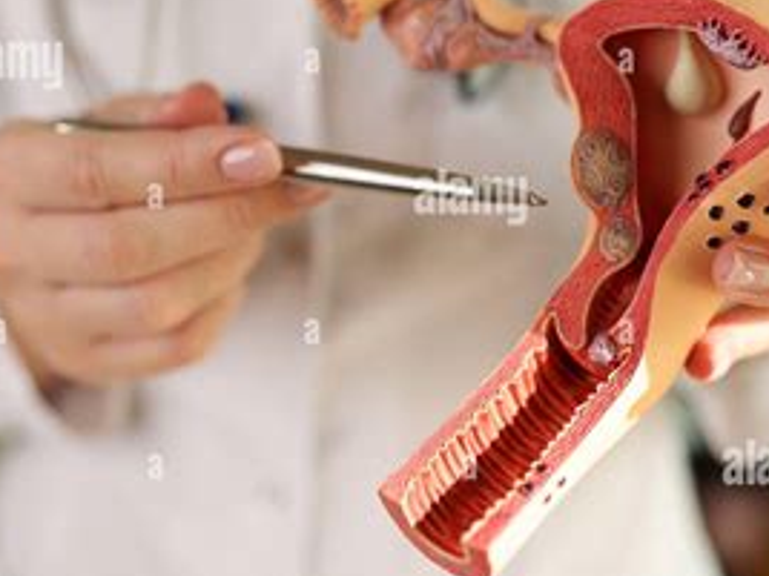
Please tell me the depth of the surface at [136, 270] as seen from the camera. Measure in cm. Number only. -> 64.1
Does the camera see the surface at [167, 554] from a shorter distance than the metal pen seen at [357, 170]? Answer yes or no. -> no
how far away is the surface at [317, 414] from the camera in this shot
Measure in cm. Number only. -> 69.7
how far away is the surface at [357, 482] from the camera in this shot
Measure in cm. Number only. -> 69.9
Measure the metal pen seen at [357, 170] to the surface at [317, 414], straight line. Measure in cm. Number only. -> 10.9
